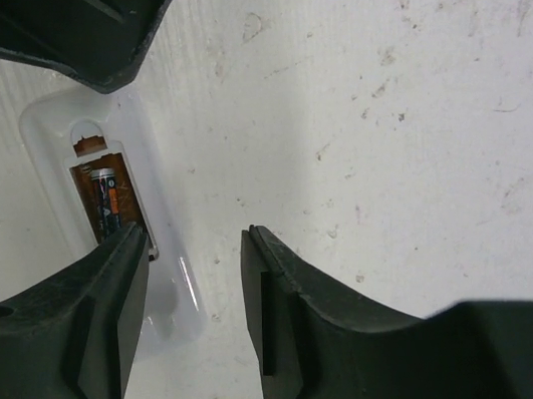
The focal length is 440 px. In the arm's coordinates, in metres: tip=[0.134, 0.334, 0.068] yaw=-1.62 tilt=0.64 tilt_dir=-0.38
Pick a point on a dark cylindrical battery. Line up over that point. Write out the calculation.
Dark cylindrical battery: at (103, 179)
Going straight down, the gripper lands at: (165, 183)
Offset right in the picture: about -0.029 m
Offset up in the picture: about 0.010 m
Picture right, in the arm's axes = (cos(yaw), sin(yaw)) = (cos(-1.62), sin(-1.62)) = (-0.049, -0.999)
Picture up, in the arm's axes = (-sin(yaw), cos(yaw)) = (0.999, -0.049)
Move = offset right * picture right + offset up * picture up = -0.029 * (-0.049, -0.999) + 0.010 * (0.999, -0.049) = (0.011, 0.028) m
Goal = tip + move = (0.134, 0.334) + (0.011, 0.028) = (0.145, 0.362) m
Length of the move = sqrt(0.011^2 + 0.028^2) = 0.030 m
Lined up already (within 0.02 m)? 0.030 >= 0.02, so no
